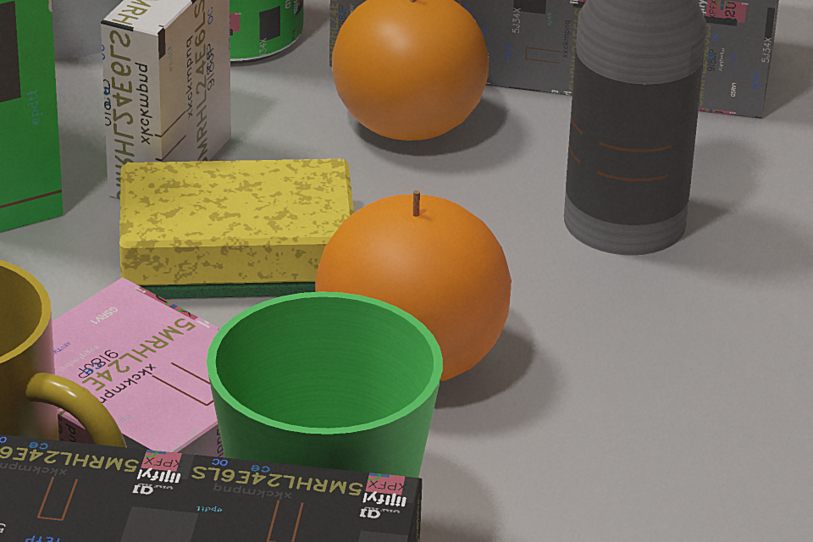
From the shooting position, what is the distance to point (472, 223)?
101.5 centimetres

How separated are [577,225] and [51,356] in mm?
280

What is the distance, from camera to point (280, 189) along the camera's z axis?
1.096 meters

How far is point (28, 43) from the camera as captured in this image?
1.072 m

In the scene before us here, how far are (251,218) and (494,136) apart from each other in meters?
0.151

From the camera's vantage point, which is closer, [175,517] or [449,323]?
[175,517]

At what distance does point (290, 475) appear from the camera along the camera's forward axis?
87.7 centimetres

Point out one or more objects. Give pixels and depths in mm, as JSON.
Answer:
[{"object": "cup", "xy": [325, 384], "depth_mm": 954}]

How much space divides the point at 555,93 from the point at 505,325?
0.589ft

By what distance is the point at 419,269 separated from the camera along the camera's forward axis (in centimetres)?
99.4

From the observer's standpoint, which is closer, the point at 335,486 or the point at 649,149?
the point at 335,486

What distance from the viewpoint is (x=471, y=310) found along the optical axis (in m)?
1.000

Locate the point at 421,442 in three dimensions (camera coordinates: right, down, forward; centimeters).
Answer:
(0.5, 5.8, 90.9)

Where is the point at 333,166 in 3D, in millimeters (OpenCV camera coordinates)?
(-30, -43, 1111)

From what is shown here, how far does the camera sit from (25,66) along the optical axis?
107.7 cm

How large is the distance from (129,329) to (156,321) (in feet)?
0.036

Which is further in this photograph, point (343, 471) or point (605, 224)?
point (605, 224)

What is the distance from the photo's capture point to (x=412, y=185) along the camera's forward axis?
115.1 cm
